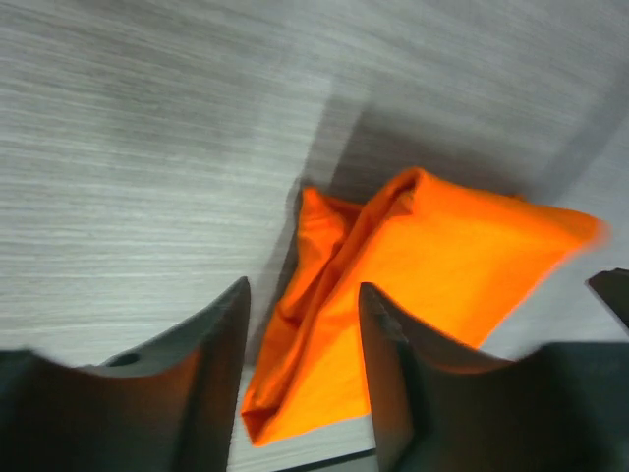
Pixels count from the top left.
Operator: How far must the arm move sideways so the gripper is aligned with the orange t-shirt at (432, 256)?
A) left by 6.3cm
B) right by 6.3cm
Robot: B) right by 6.3cm
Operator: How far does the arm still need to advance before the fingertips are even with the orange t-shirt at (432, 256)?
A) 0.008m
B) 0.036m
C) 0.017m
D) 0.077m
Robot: B) 0.036m
